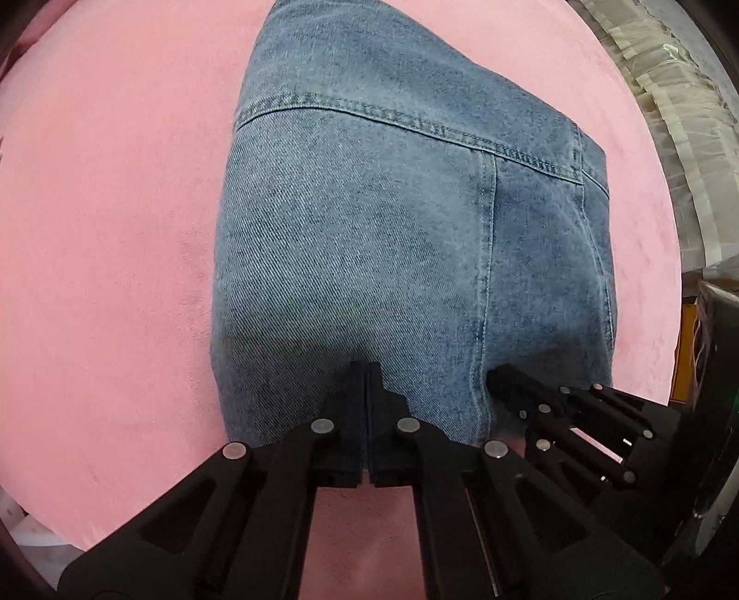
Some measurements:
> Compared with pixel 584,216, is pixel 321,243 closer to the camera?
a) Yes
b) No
a
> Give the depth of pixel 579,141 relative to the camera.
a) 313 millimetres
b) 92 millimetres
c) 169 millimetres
c
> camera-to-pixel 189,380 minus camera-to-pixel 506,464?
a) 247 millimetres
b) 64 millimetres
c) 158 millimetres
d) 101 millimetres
b
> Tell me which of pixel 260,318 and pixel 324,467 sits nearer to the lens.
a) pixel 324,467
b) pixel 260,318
a
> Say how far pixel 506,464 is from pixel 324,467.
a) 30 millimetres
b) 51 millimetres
b
